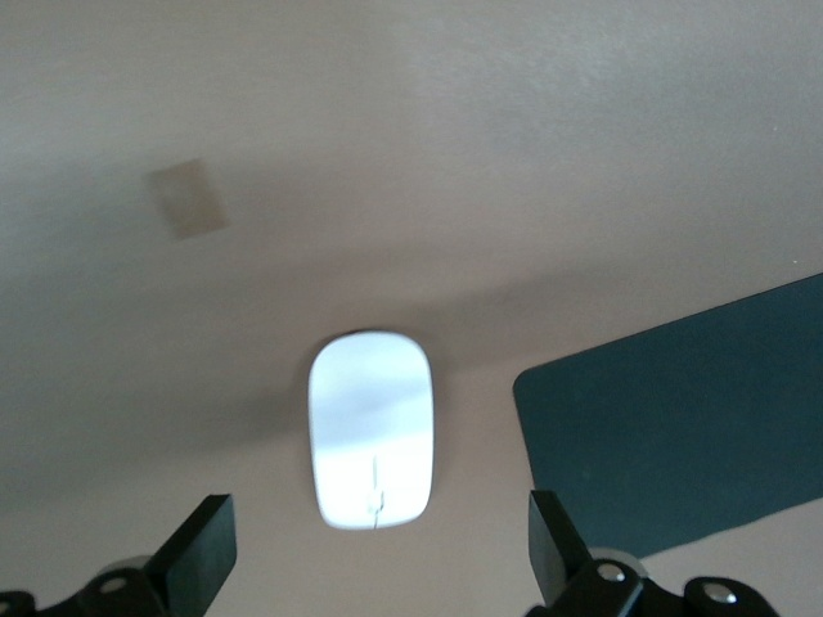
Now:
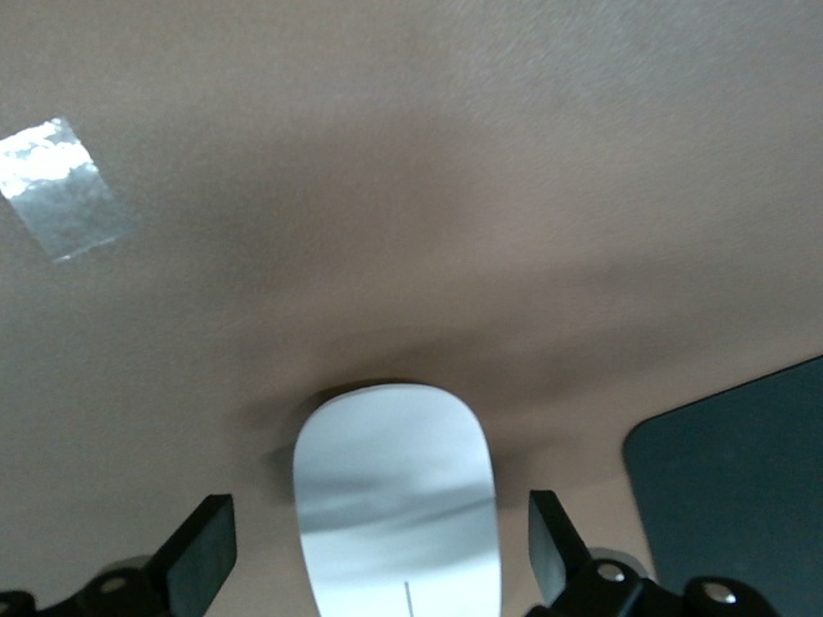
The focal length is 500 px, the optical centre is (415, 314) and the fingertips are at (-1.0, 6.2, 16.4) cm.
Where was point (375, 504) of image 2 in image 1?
[359, 403]
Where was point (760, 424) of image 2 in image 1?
[597, 377]
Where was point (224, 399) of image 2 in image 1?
[268, 336]
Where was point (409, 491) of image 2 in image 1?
[381, 396]
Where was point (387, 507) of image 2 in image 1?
[368, 404]
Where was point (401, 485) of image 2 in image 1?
[376, 393]
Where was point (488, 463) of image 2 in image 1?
[430, 386]
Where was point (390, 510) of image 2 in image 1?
[370, 407]
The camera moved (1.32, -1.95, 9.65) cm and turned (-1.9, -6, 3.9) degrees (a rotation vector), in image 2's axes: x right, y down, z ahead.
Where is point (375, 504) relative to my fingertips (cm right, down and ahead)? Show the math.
Same point in image 1: (359, 403)
Lens distortion: small
Without the rotation = (359, 403) rotated by (1.9, 6, -3.9) degrees = (417, 387)
Disparity in y = 387 - 504 = -117 px
Pixels from centre = 387 - 314 = 73 px
Depth = (focal length * move down - pixels from centre * move ahead) / disparity = (500 * (-1.95) - 73 * 9.65) / (-117) = (-975 - 704.45) / (-117) = -1679.45 / (-117) = 14.4 cm
Right of the camera = (x - centre x) * depth / focal length = (375 - 415) * 14.4 / 500 = -1.2 cm
Down from the camera = (y - centre y) * depth / focal length = (504 - 314) * 14.4 / 500 = 5.5 cm
Offset = (right, down, depth) - fingertips = (-1.2, 5.5, 14.4) - (-1.0, 6.2, 16.4) = (-0.2, -0.7, -2.0) cm
Between the fingers? yes
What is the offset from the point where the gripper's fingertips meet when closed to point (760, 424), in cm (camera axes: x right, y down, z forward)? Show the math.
Same point in image 1: (597, 377)
Lens distortion: small
Without the rotation = (597, 377) rotated by (1.9, 6, -3.9) degrees = (662, 348)
Disparity in x = 662 - 760 = -98 px
Pixels from centre = 662 - 415 = 247 px
Depth = (focal length * move right - pixels from centre * move ahead) / disparity = (500 * 1.32 - 247 * 9.65) / (-98) = (660 - 2383.55) / (-98) = -1723.55 / (-98) = 17.6 cm
Right of the camera ≈ 12.3 cm
Down from the camera ≈ 4.0 cm
Offset = (right, down, depth) - fingertips = (12.3, 4.0, 17.6) - (-1.0, 6.2, 16.4) = (13.3, -2.2, 1.2) cm
Between the fingers? no
